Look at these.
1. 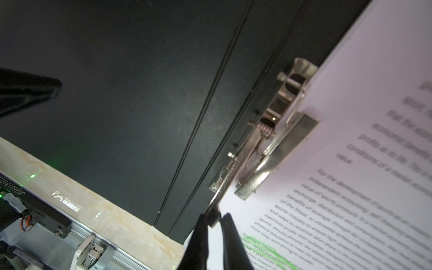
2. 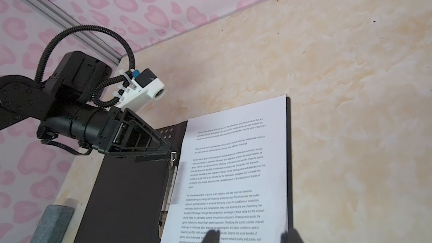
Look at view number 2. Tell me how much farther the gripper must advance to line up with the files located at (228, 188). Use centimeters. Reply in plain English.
The approach depth from the fingertips to the files located at (228, 188) is about 21.2 cm.
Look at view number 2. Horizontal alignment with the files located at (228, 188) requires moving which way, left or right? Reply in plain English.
Compared with the jaws, the files located at (228, 188) is off to the left.
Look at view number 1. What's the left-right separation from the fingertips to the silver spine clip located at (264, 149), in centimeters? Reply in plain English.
In the left-right direction, the silver spine clip located at (264, 149) is displaced from the claw by 3.1 cm to the right.
